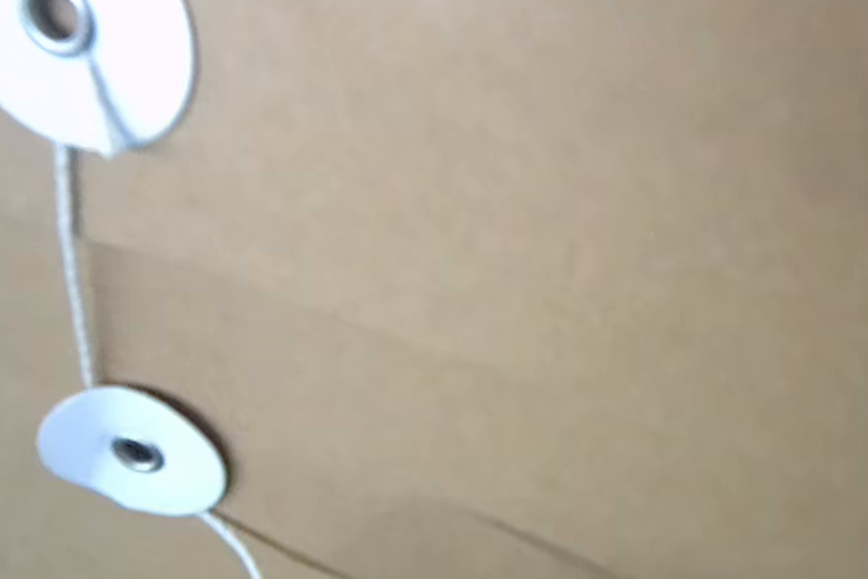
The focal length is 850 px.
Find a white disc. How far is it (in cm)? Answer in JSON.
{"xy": [123, 445], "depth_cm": 11.3}
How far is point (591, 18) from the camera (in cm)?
6.4
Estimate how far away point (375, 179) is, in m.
0.078
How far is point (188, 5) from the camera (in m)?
0.074
